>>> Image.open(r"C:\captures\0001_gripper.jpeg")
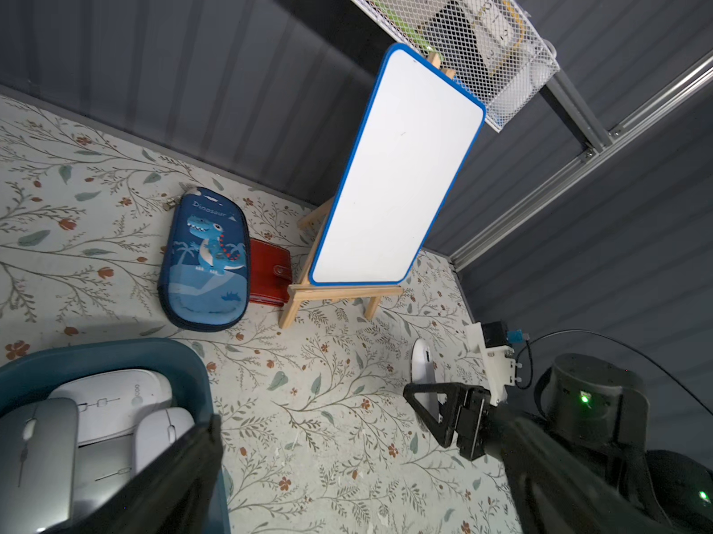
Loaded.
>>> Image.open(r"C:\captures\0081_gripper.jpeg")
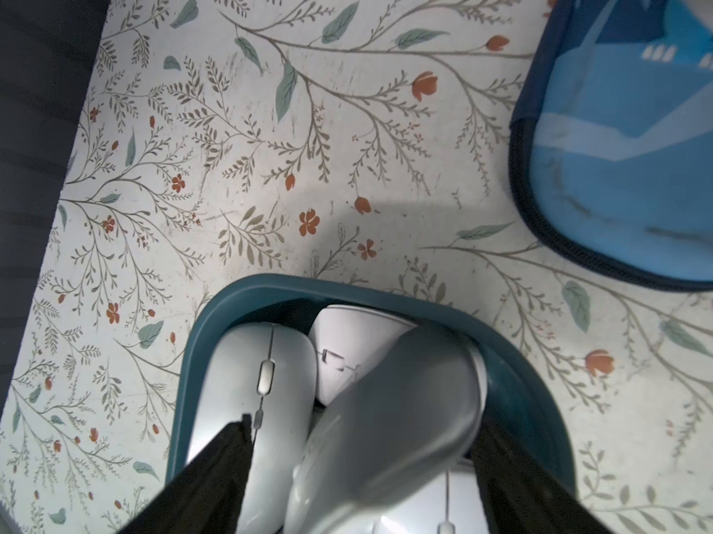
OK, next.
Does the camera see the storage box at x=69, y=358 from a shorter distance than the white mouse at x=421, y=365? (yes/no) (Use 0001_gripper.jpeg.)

Yes.

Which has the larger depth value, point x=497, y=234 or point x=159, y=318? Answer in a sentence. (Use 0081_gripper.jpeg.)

When point x=497, y=234 and point x=159, y=318 are compared by camera distance, the farther is point x=159, y=318.

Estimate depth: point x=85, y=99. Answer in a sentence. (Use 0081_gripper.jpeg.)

Point x=85, y=99 appears at a camera distance of 299 mm.

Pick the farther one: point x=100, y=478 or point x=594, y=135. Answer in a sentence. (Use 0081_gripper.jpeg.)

Comparing how far point x=100, y=478 and point x=594, y=135 are from the camera, the farther is point x=100, y=478.

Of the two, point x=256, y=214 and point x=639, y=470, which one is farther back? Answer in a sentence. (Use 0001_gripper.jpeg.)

Comparing point x=639, y=470 and point x=256, y=214, the more distant object is point x=256, y=214.

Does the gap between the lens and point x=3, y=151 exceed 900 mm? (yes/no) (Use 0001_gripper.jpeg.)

No.

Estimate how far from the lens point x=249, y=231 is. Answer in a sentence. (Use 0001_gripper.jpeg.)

The camera depth at point x=249, y=231 is 527 mm.

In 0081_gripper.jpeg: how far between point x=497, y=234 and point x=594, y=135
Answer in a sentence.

Point x=497, y=234 and point x=594, y=135 are 56 mm apart.

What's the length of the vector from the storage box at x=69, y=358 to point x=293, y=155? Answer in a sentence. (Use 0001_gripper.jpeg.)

distance from the storage box at x=69, y=358 to point x=293, y=155 is roughly 459 mm

